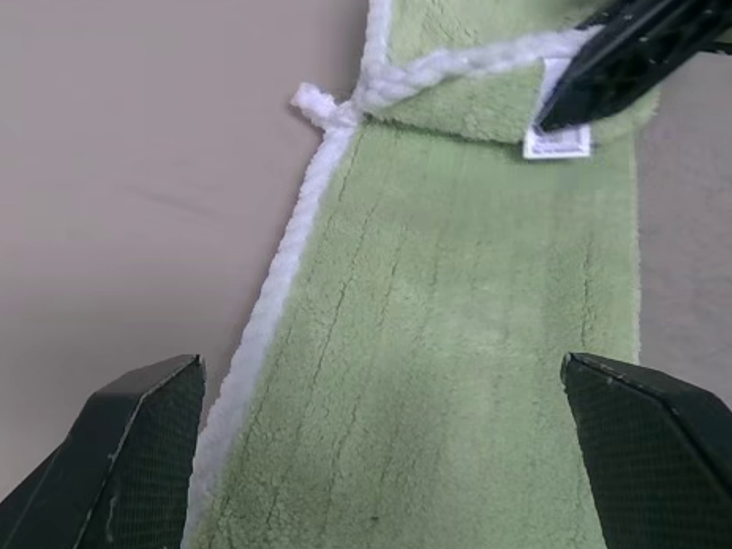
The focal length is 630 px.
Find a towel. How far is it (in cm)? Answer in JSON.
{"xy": [394, 537], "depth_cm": 15.0}
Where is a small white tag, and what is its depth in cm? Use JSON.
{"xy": [573, 141], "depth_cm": 22.8}
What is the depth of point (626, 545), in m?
0.084
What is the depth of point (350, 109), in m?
0.235
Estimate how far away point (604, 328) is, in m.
0.193
